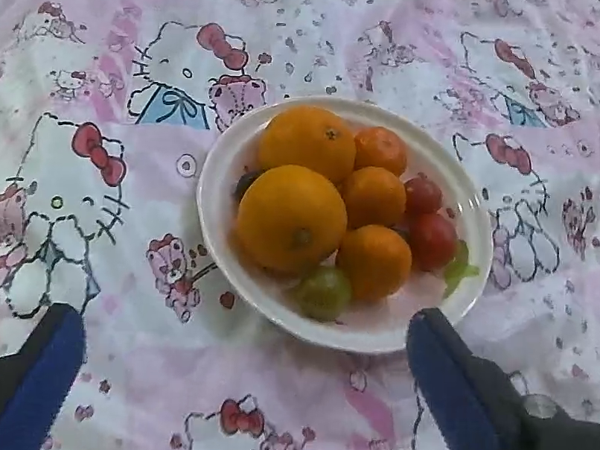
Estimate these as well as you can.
Which object is smaller, the green fruit at (321, 296) or the white plate at (375, 327), in terms of real physical size?
green fruit
Which way across the photo must the red tomato at (433, 239) be dragged so that it reaches the green fruit at (321, 296)? Answer right or left.
left
Going by the picture alone, is the red tomato at (433, 239) up or down from the white plate at (375, 327)? One word.
up
